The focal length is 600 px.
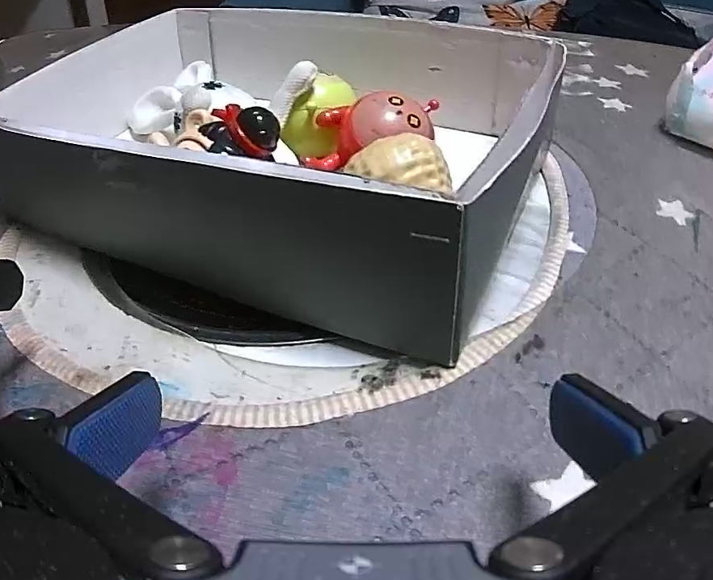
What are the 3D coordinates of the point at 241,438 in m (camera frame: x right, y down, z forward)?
(-0.039, 0.051, 0.198)

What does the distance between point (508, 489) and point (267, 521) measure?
0.075 m

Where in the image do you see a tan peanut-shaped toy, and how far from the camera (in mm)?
(404, 162), 224 mm

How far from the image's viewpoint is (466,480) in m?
0.182

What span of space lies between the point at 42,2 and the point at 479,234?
284.6 centimetres

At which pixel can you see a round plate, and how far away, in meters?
(275,377), 0.223 meters

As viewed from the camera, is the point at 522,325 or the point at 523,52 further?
the point at 523,52

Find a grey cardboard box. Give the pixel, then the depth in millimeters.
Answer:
(275, 239), 212 millimeters

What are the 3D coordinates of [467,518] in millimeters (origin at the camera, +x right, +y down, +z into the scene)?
(33, 69, 171)

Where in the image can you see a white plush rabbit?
(186,102)

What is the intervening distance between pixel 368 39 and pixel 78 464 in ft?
1.080

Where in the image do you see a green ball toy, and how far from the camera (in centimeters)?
[323, 110], 29.0 centimeters

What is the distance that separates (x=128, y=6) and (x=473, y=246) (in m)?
2.592

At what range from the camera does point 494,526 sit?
0.550 ft

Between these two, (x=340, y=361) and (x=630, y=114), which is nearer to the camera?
(x=340, y=361)

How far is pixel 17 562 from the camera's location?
0.052 m

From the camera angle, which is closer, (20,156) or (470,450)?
(470,450)

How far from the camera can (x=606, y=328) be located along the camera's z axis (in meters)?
0.226

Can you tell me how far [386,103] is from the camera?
275mm

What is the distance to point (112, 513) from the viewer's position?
65 millimetres

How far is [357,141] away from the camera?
0.894ft

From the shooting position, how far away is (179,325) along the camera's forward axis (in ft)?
0.802
